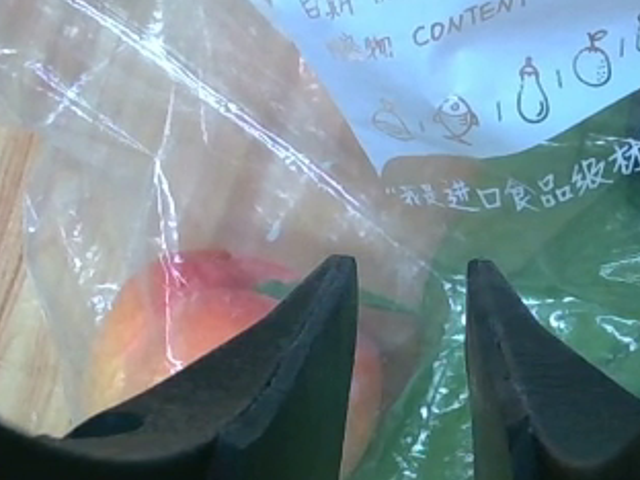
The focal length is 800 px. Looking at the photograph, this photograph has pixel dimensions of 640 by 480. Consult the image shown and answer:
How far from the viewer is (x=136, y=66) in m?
0.247

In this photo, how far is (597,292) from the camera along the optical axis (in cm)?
18.6

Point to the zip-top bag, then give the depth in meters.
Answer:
[409, 99], 0.163 meters

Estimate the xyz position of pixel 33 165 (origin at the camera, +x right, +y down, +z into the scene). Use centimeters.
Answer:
(-8.4, -2.3, 25.2)

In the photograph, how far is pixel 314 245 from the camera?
0.249 meters

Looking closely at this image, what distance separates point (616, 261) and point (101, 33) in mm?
163

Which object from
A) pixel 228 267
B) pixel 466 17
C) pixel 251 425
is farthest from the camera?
pixel 228 267

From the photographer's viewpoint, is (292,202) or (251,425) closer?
(251,425)

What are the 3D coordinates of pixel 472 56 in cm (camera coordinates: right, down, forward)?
(3.0, -3.7, 15.5)

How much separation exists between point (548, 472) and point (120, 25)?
0.229 meters

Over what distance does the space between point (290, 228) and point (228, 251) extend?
0.020 meters

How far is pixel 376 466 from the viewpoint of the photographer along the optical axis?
19.6 centimetres

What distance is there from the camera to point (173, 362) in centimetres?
19.0

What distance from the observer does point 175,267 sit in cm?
21.1

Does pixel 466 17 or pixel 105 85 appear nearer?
pixel 466 17

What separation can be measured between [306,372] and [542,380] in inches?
1.08

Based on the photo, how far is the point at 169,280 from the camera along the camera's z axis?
0.679 ft

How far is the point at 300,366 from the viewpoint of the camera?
9.6cm
